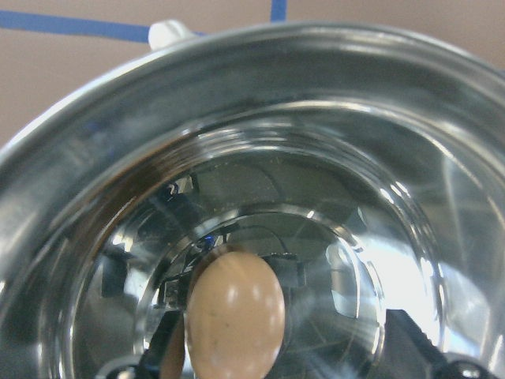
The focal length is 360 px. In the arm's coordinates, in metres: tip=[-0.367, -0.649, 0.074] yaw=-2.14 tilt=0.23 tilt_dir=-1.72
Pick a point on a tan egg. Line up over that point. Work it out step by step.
Tan egg: pixel (235, 305)
Spot straight below the gripper: (271, 307)
Error right in the image: about -0.018 m
Error up in the image: about 0.002 m
Image right, in the arm's axes = (cos(yaw), sin(yaw)) = (cos(-2.14), sin(-2.14)) = (-0.539, -0.842)
Image up, in the arm's axes = (-sin(yaw), cos(yaw)) = (0.842, -0.539)
Move = error right * image right + error up * image up = -0.018 * (-0.539, -0.842) + 0.002 * (0.842, -0.539) = (0.011, 0.014) m
New position = tip + move = (-0.367, -0.649) + (0.011, 0.014) = (-0.356, -0.635) m
Length of the move = sqrt(0.011^2 + 0.014^2) = 0.018 m
Lined up to begin with (within 0.02 m)? 0.018 < 0.02, so yes
